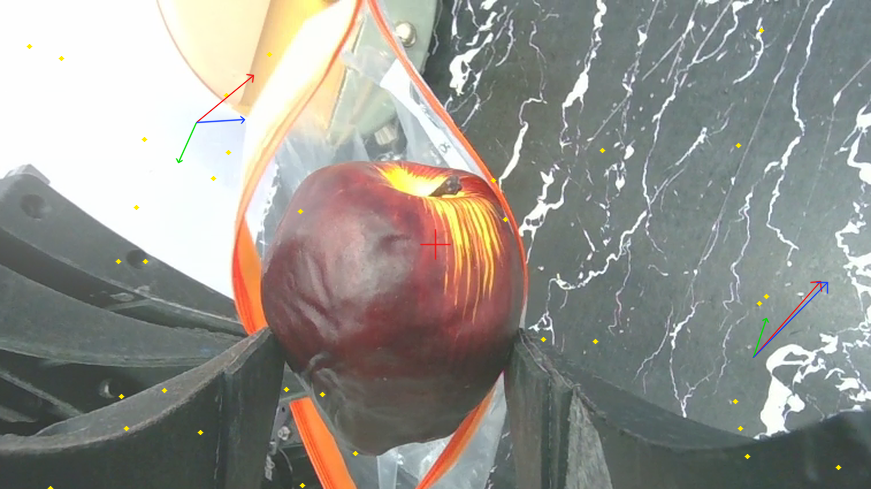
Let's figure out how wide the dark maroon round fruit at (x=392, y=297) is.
7 cm

